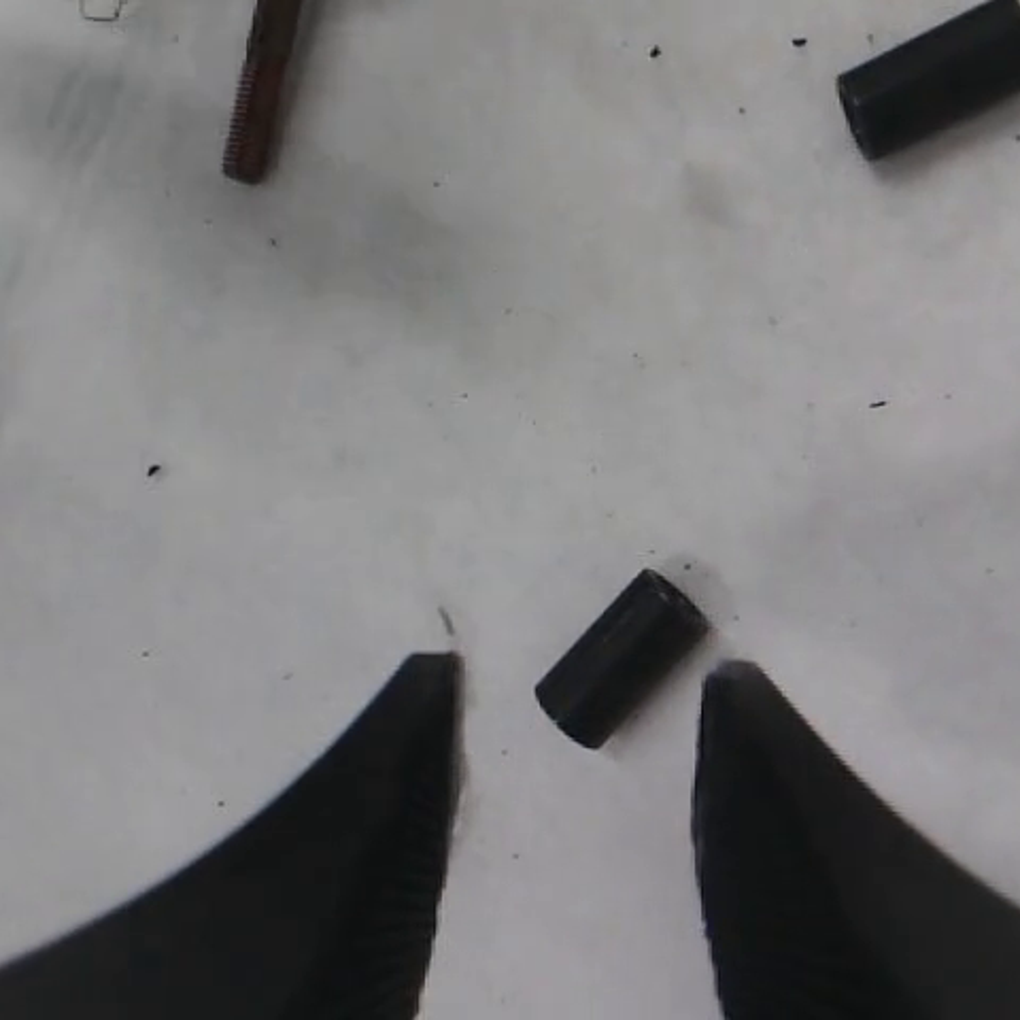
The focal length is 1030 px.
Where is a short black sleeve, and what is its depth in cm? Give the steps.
Pixel: (623, 657)
Opposite edges: (557, 725), (683, 593)
Size in pixels = √((683 - 557)² + (725 - 593)²) = 182 px
Actual size ≈ 3.6 cm
Depth = focal length · actual size / size in pixels = 1030 · 3.6 / 182 = 20.4 cm
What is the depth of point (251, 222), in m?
0.250
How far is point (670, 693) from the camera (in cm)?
21.0
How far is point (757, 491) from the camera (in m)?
0.209
